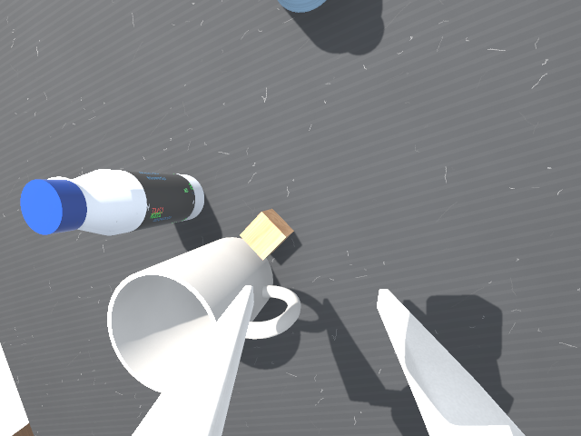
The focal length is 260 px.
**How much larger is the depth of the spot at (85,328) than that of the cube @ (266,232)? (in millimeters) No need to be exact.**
~101 mm.

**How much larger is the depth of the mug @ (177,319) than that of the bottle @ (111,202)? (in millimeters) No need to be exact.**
~58 mm.

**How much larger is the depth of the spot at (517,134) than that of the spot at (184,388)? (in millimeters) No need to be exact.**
~102 mm.

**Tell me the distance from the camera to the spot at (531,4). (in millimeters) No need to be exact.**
~173 mm.

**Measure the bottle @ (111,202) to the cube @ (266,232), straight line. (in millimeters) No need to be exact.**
~106 mm.

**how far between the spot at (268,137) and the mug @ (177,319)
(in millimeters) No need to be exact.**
~174 mm.

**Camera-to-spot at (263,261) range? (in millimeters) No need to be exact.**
~233 mm.

